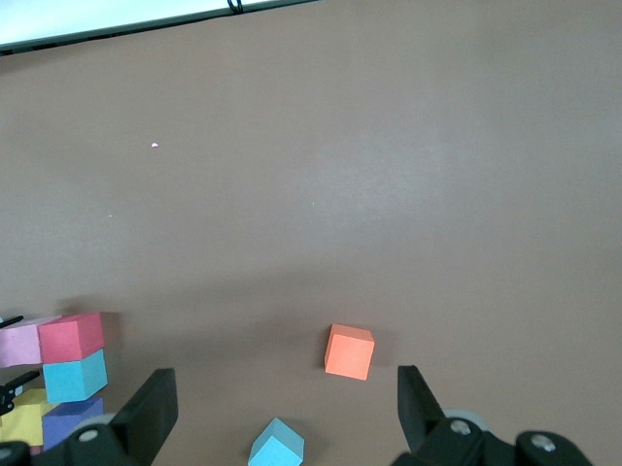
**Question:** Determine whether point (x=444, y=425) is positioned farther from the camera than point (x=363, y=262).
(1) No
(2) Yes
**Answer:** (1) No

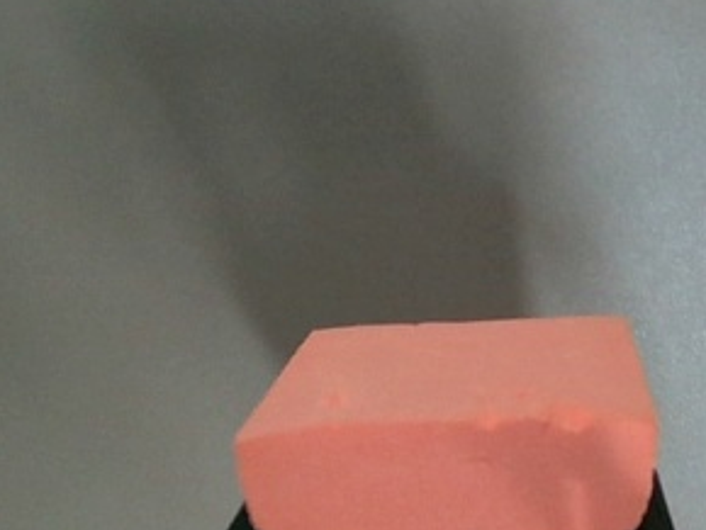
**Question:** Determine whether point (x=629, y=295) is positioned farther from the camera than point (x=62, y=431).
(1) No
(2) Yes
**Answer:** (1) No

